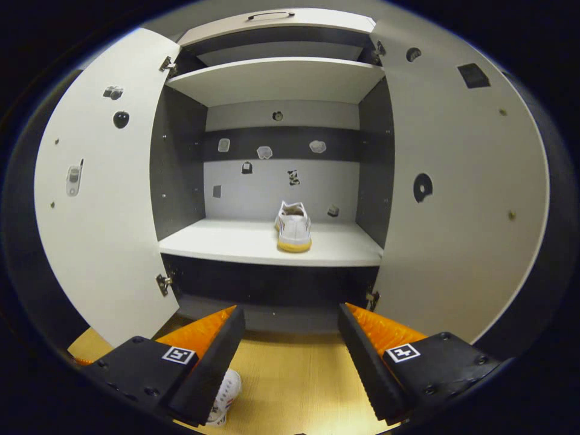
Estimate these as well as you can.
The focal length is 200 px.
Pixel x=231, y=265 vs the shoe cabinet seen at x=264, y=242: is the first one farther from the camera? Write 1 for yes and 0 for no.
1
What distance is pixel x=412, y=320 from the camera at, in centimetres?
Close to 17.0 cm.
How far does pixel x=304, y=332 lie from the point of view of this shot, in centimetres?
It's 34.4 cm away.
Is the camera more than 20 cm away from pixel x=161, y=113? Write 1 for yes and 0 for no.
1
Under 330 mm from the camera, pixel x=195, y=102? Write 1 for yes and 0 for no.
0
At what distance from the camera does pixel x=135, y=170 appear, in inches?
Pixel x=135, y=170 sits about 10.6 in away.
